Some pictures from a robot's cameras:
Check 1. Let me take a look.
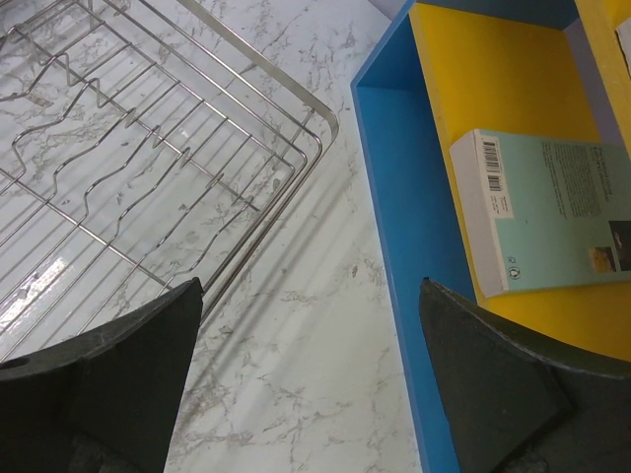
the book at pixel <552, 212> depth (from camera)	0.313 m.
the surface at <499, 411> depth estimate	0.087 m.
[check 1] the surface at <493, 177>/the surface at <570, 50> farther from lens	The surface at <570, 50>.
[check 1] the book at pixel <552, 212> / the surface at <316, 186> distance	0.232 m.
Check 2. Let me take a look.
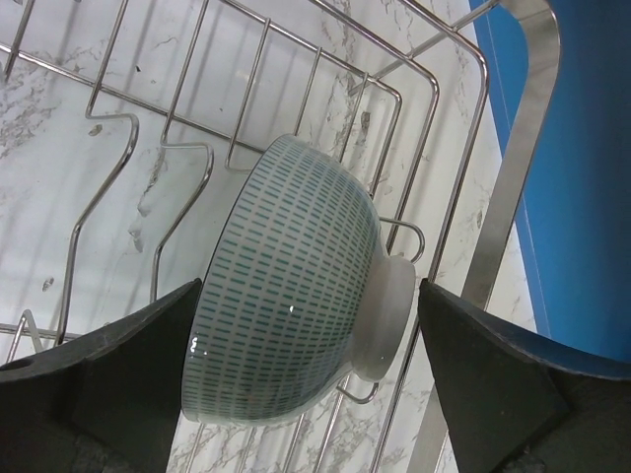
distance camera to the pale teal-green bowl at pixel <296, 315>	0.106 m.
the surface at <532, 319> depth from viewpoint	0.353 m.
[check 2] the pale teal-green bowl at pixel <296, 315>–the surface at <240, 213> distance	0.032 m.
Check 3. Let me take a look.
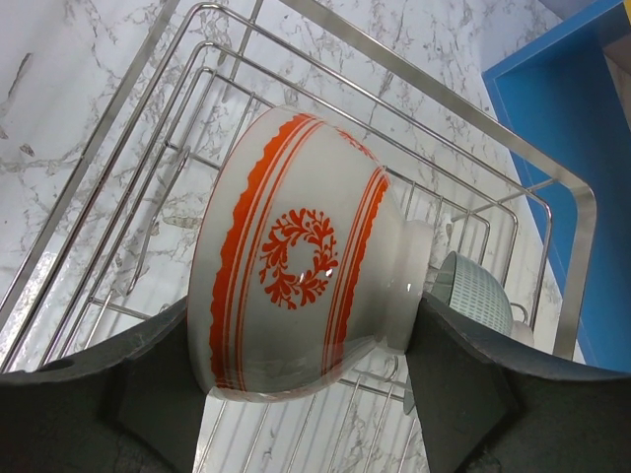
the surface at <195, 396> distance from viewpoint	0.116 m.
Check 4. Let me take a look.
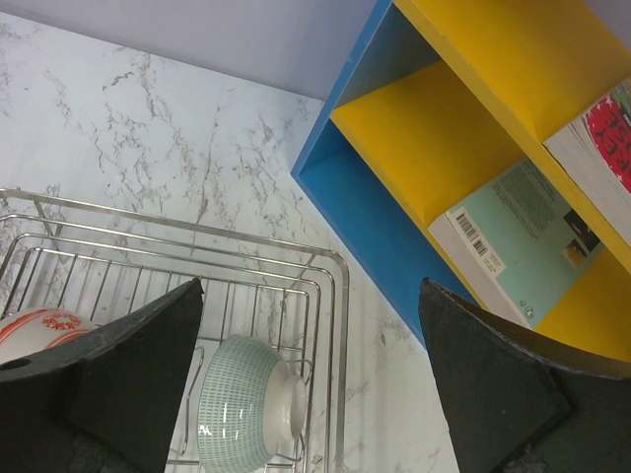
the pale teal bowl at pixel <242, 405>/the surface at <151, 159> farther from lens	The surface at <151, 159>.
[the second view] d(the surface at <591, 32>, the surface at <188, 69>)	0.329 m.
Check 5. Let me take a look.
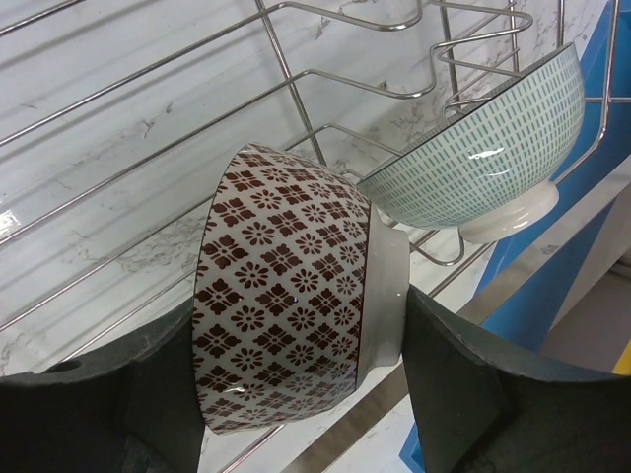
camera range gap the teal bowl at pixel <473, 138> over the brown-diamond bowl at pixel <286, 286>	0.036 m.
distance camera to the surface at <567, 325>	0.615 m.
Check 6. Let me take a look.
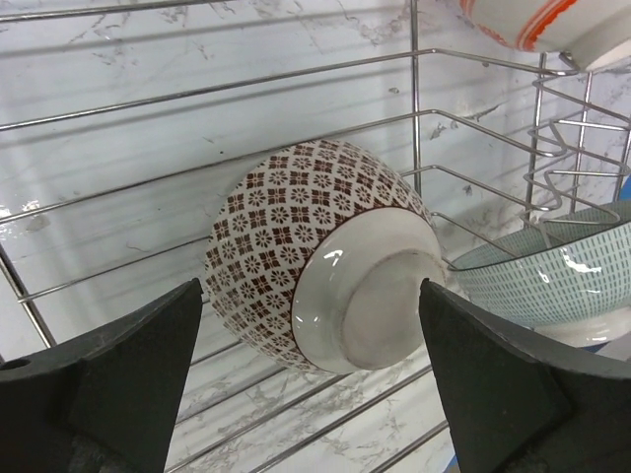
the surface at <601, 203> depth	0.392 m.
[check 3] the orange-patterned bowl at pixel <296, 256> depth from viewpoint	0.103 m.
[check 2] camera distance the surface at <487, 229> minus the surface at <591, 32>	-0.143 m.
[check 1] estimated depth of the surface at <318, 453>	0.365 m.
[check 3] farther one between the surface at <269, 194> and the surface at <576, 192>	The surface at <576, 192>.
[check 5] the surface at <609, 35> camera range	0.225 m.
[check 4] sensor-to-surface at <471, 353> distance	0.101 m.
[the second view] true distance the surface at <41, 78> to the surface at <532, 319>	0.401 m.
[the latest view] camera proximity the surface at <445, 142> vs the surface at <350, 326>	The surface at <350, 326>.
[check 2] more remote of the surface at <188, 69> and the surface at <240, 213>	The surface at <188, 69>.
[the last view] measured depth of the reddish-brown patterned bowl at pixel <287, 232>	0.147 m.
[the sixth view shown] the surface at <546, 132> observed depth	0.308 m.
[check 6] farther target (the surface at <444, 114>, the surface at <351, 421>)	The surface at <351, 421>.
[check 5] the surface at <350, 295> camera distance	0.113 m.
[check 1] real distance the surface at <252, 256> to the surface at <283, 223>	0.050 m.
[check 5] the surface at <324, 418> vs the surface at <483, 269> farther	The surface at <483, 269>.
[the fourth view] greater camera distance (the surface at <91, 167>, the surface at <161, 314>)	The surface at <91, 167>.
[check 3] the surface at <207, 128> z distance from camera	0.291 m.
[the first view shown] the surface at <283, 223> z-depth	0.413 m.
